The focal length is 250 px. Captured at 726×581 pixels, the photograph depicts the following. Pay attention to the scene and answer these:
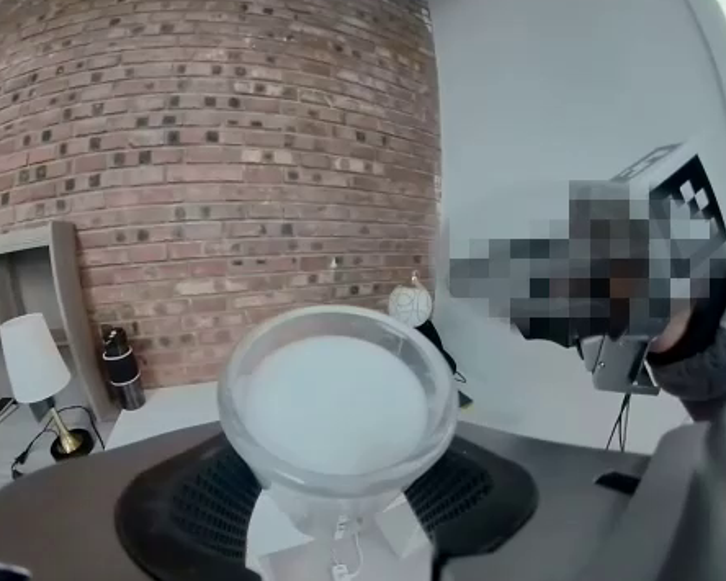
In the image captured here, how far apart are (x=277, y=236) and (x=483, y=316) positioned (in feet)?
2.76

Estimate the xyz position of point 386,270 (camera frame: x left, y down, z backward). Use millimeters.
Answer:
(-98, -80, -1011)

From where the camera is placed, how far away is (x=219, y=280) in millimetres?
692

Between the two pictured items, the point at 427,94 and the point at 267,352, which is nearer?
the point at 267,352

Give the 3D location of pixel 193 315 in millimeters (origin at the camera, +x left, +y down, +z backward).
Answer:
(530, 75, -666)

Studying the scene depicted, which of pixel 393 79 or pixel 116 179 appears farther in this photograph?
pixel 393 79

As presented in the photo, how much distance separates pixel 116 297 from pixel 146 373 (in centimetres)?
27.5

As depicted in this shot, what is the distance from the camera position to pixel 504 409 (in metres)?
0.70

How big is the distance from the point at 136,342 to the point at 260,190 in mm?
635

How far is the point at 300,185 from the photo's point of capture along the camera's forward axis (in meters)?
0.77

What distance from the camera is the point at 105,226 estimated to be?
0.48 meters

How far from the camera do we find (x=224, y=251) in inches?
26.91

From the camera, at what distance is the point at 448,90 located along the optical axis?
0.95 metres

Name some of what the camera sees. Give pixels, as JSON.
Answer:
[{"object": "cup", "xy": [336, 405]}]

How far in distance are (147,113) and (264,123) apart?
0.36m

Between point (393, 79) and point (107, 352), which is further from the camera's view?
point (393, 79)

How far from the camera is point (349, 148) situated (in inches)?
32.44

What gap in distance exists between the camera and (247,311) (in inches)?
29.80
